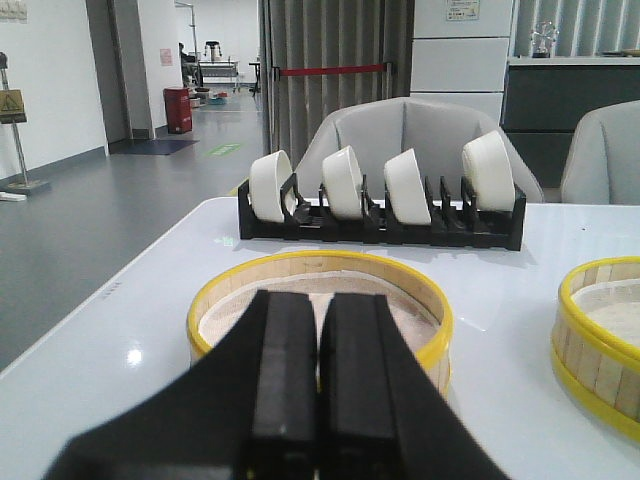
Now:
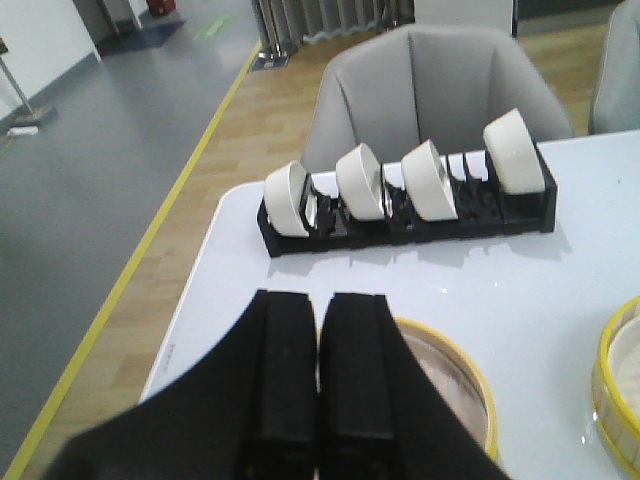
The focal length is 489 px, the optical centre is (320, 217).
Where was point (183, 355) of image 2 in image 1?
[129, 288]
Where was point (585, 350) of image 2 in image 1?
[546, 324]
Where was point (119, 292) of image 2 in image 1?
hidden
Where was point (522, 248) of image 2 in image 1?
[489, 258]
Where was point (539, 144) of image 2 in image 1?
hidden
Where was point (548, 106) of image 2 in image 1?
[521, 174]
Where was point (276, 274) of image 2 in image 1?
[243, 250]
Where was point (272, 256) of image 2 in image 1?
[242, 238]
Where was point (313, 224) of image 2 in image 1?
[291, 213]
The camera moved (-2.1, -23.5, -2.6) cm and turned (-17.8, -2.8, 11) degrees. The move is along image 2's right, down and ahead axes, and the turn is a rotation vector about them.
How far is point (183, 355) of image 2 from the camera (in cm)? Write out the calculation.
Same point in image 1: (129, 288)
Lens distortion: small
Without the rotation = (129, 288) rotated by (17.8, 2.8, -11) degrees = (159, 168)
Parallax in y = 168 - 355 = -187 px
Pixels from centre = 168 - 217 = -49 px
Depth = (focal length · move down - pixels from centre · move ahead) / parallax = (489 · (-23.5) - (-49) · (-2.6)) / (-187) = (-11491.5 - 127.4) / (-187) = -11618.9 / (-187) = 62.1 cm
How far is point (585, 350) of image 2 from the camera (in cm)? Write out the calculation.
Same point in image 1: (546, 324)
Lens distortion: small
Without the rotation = (546, 324) rotated by (17.8, 2.8, -11) degrees = (576, 124)
Parallax in y = 124 - 350 = -226 px
Pixels from centre = 124 - 217 = -93 px
Depth = (focal length · move down - pixels from centre · move ahead) / parallax = (489 · (-23.5) - (-93) · (-2.6)) / (-226) = (-11491.5 - 241.8) / (-226) = -11733.3 / (-226) = 51.9 cm
